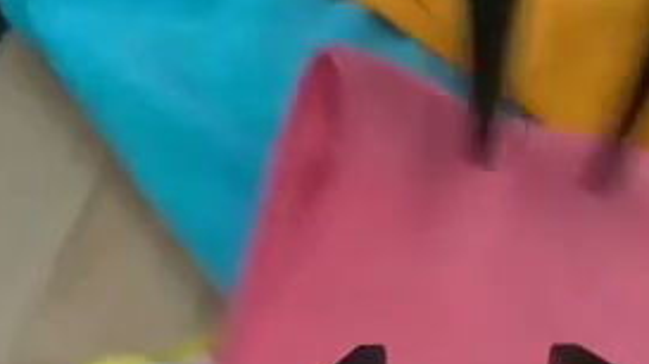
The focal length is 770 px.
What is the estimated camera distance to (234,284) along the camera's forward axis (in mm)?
212

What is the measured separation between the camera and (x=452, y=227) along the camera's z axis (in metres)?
0.193

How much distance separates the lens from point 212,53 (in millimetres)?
265

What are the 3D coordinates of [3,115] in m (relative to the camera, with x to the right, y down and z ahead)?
(-0.109, -0.022, 0.280)

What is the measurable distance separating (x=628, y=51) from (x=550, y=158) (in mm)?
51

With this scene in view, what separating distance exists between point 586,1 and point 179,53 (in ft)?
0.431

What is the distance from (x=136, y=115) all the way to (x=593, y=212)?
136 mm

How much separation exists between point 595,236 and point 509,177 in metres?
0.027

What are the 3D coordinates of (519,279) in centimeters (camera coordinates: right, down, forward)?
(4.8, 2.4, 18.4)

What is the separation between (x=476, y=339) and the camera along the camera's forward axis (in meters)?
0.176

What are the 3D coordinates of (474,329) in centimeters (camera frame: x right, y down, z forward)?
(3.5, 3.5, 17.8)

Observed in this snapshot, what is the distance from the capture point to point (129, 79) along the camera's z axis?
247 millimetres

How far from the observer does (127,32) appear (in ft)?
0.870

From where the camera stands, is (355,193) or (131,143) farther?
(131,143)

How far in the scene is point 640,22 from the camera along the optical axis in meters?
0.232

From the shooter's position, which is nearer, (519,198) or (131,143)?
(519,198)

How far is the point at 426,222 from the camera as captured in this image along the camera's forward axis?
19.5 cm

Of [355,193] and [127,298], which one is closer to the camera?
[355,193]

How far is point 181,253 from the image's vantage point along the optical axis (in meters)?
0.246

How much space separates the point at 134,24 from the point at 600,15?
0.498 ft
